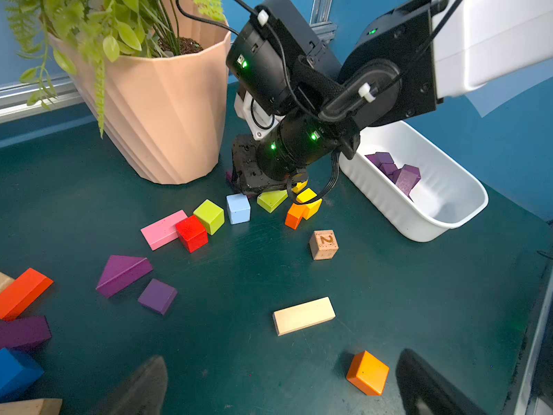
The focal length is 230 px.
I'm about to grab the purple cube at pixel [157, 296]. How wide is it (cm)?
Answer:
3 cm
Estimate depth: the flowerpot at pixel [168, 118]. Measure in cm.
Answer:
27 cm
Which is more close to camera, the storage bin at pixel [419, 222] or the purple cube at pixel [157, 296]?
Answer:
the purple cube
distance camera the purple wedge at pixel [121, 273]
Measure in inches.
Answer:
10 in
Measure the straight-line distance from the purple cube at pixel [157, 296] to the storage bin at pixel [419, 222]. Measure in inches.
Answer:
15 in
